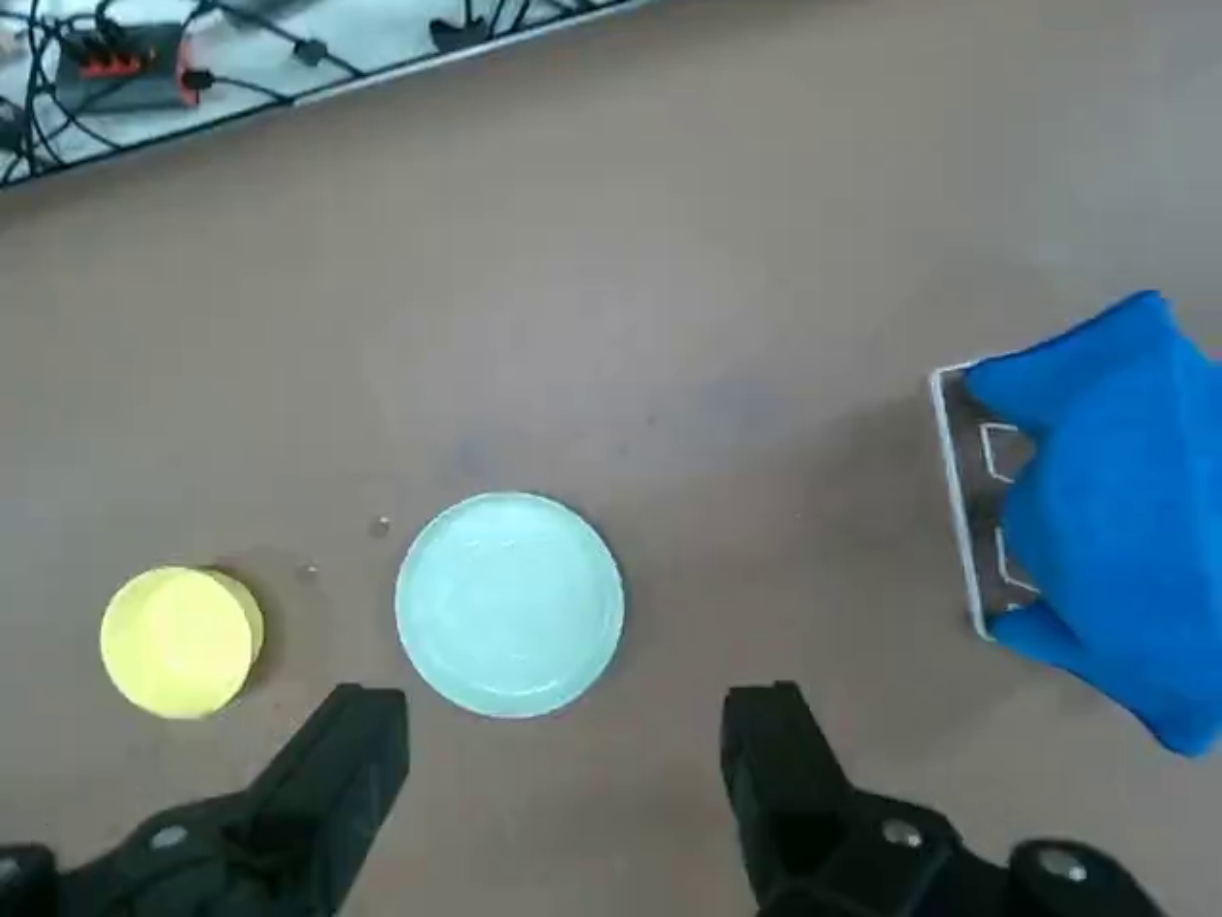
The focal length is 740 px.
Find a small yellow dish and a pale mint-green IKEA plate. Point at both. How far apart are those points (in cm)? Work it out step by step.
Small yellow dish: pixel (182, 640), depth: about 61.1 cm
Pale mint-green IKEA plate: pixel (510, 604), depth: about 61.1 cm
Difference across the image: about 27.7 cm
Depth difference = 61.1 - 61.1 = 0.0 cm
Distance = sqrt(difference across the image^2 + depth difference^2) = sqrt(27.7^2 + 0.0^2) = 27.7 cm
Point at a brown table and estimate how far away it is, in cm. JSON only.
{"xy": [631, 251], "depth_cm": 59.2}
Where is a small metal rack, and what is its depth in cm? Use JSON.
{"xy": [959, 505], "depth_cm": 60.4}
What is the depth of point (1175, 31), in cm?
57.8
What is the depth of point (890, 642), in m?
0.615
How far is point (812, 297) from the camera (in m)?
0.594
